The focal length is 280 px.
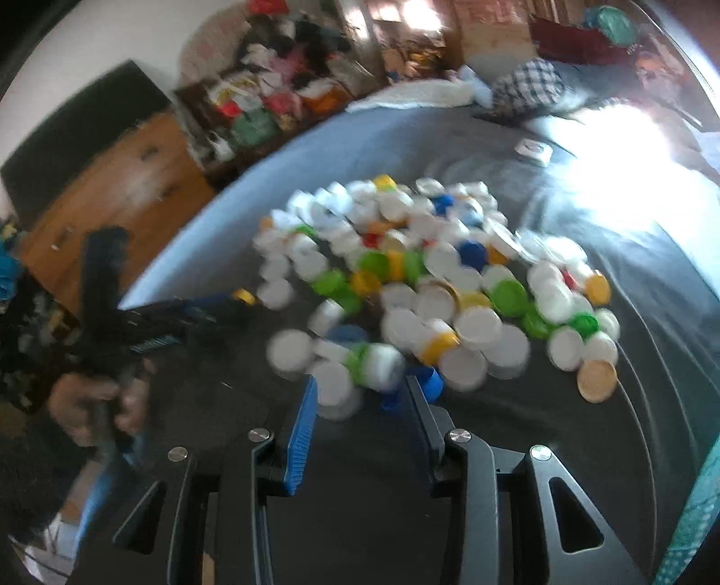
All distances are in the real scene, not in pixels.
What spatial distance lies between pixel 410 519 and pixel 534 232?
0.296m

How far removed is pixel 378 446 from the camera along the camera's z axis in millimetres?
160

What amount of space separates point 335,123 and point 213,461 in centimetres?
82.4

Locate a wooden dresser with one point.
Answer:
(113,197)

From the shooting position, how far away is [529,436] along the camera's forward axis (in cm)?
13.9

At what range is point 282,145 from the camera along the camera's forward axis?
1095mm

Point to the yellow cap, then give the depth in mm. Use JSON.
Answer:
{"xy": [245, 295], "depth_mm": 248}

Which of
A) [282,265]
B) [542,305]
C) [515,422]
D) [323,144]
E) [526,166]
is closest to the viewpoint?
[515,422]

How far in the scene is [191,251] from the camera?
0.392m

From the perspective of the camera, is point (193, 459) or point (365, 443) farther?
point (365, 443)

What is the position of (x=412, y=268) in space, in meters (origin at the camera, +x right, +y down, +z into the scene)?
(0.050, -0.037, 0.232)

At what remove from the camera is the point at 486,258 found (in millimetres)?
225

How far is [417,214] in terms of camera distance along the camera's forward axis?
0.915ft

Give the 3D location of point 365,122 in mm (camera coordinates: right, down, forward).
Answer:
(29, -499, 606)

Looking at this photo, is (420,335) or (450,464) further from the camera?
(420,335)

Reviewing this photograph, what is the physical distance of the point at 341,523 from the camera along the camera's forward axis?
0.436 ft

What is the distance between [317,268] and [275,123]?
136.0 cm

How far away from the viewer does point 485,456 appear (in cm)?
6.3

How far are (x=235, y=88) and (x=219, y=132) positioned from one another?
0.840 feet
